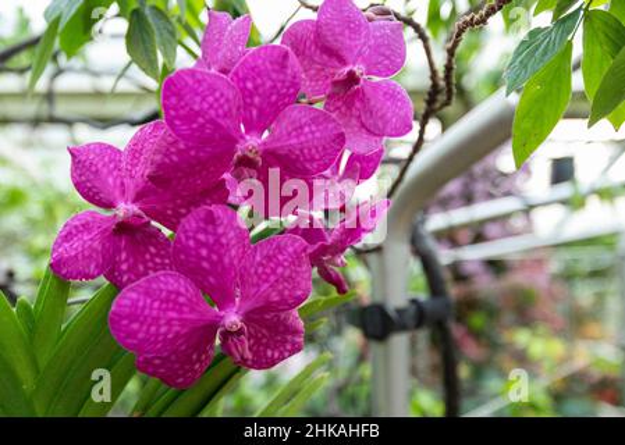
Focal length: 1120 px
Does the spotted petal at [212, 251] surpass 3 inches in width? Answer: No
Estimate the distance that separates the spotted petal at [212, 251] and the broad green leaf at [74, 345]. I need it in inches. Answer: 5.0 inches
